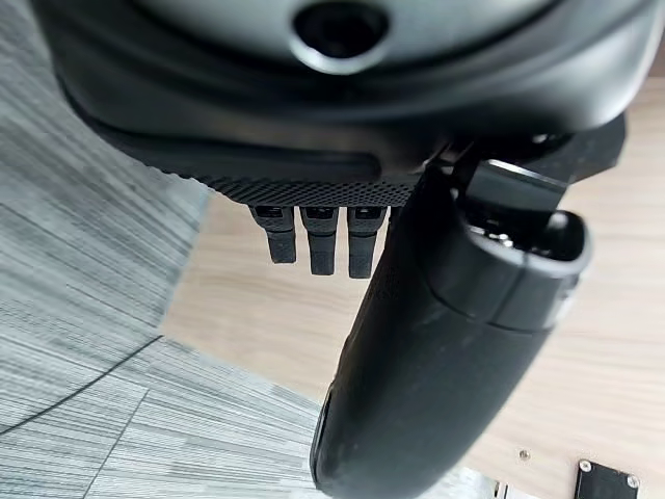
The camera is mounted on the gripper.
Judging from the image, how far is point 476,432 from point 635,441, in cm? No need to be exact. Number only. 28
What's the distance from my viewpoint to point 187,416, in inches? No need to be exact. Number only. 30
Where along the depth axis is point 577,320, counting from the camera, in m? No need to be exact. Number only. 0.28
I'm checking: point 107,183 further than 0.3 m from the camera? yes
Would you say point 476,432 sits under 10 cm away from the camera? yes
